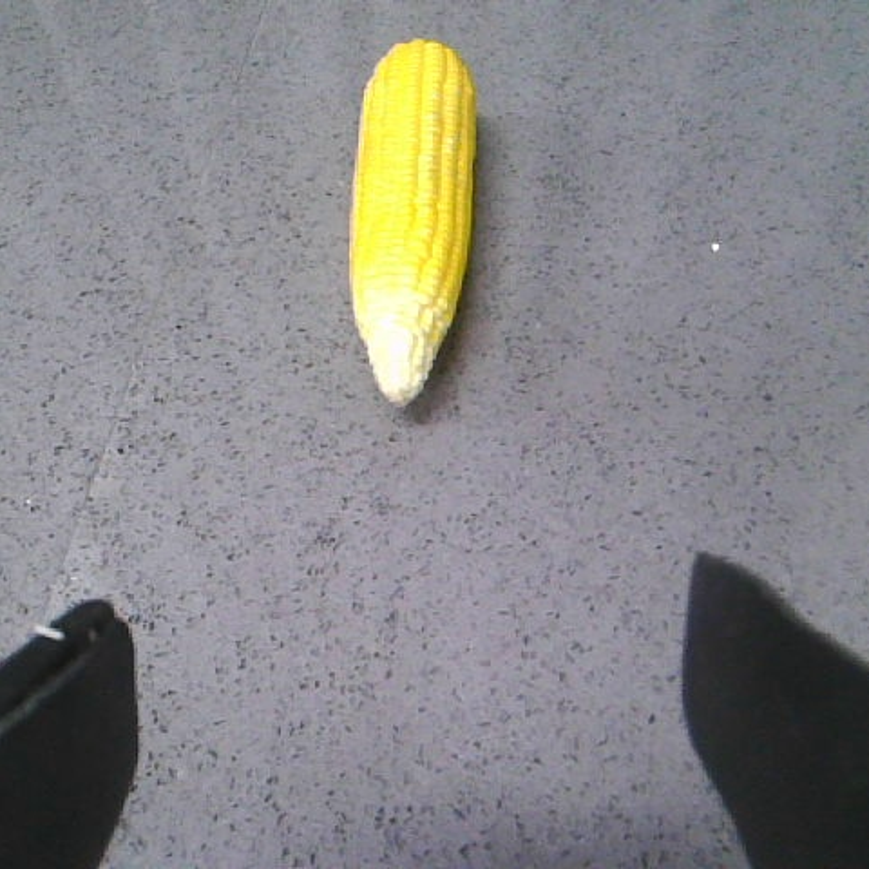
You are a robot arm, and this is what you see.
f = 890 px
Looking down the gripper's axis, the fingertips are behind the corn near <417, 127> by eleven inches.
